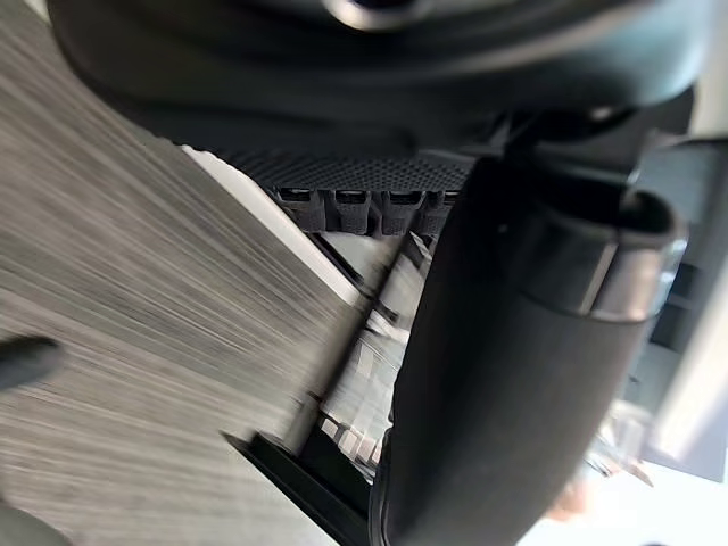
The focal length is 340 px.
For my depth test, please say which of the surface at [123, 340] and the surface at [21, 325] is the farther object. The surface at [123, 340].
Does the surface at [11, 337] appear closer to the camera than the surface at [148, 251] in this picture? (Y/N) Y.
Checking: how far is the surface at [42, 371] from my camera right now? 49.0 centimeters.
